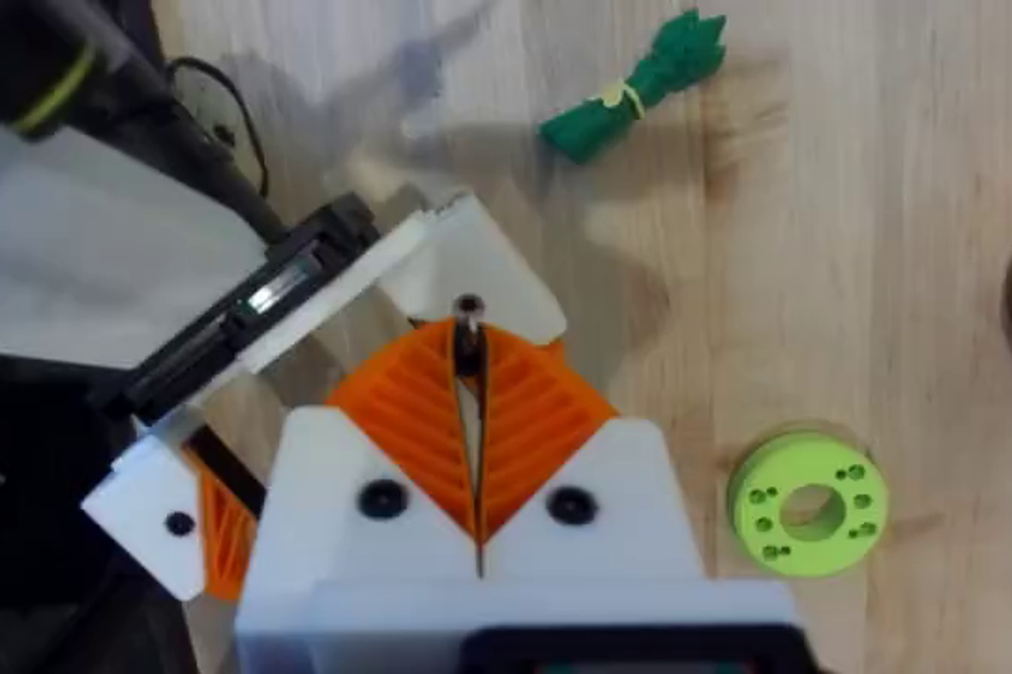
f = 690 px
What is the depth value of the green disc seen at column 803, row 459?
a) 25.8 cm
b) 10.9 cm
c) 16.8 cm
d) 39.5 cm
d
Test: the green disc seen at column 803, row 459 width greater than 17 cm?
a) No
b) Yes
a
